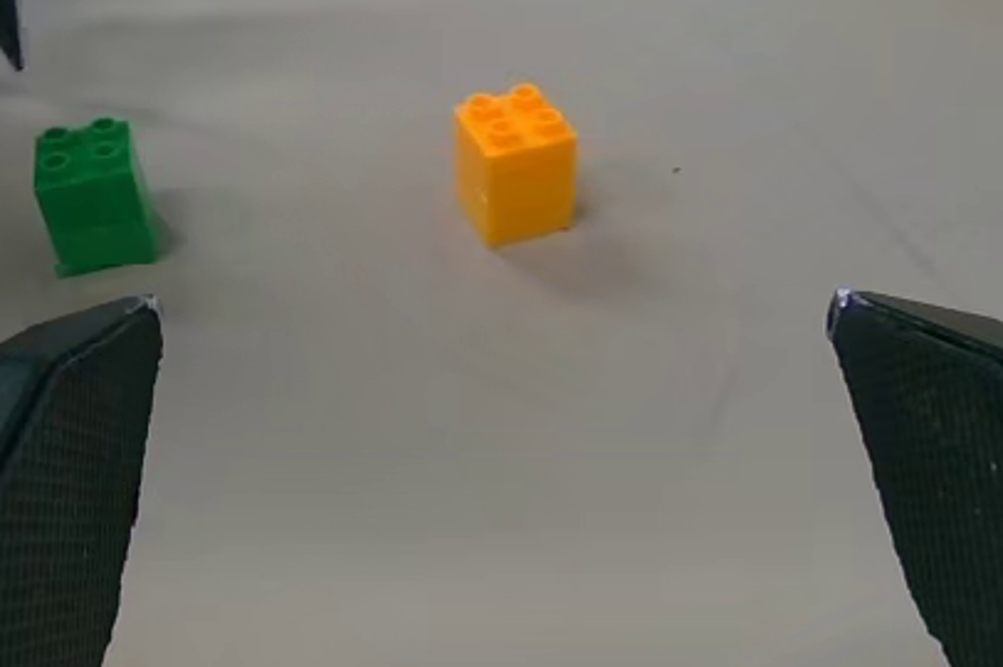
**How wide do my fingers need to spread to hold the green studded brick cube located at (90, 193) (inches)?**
1.2 in.

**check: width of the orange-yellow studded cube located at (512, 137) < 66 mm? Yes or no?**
Yes.

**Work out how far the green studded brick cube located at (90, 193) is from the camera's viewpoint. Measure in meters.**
0.280 m.

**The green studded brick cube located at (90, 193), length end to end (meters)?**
0.044 m.

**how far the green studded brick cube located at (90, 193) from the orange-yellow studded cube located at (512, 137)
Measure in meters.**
0.122 m.

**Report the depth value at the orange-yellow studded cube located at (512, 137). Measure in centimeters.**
27.5 cm.

